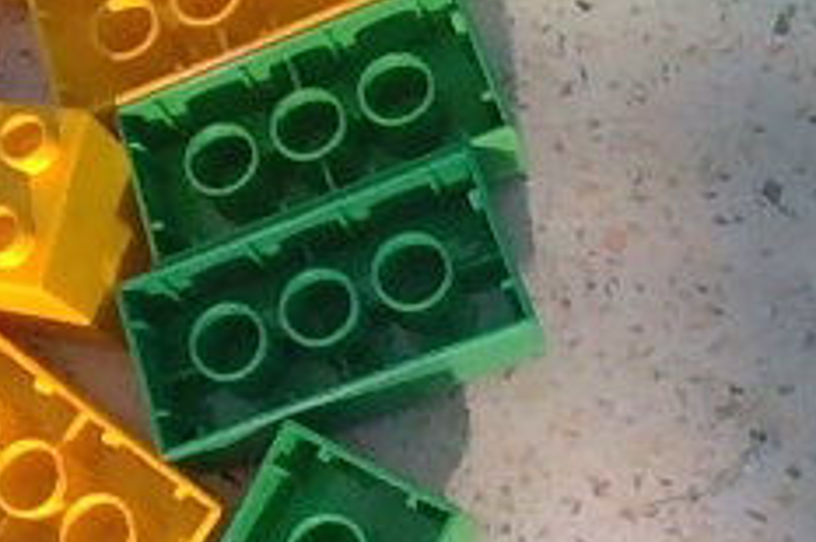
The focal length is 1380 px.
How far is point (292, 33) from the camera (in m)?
0.235
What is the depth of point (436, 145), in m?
0.233
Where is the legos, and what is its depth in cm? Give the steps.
Position in the image: (250, 347)
Edge pixels: (140, 377), (505, 244)
Apparent size = sqrt((505 - 140)**2 + (377 - 244)**2) = 388 px
True size ~ 6.3 cm
Distance = focal length * true size / apparent size = 1380 * 6.3 / 388 = 22.4 cm
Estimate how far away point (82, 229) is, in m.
0.226
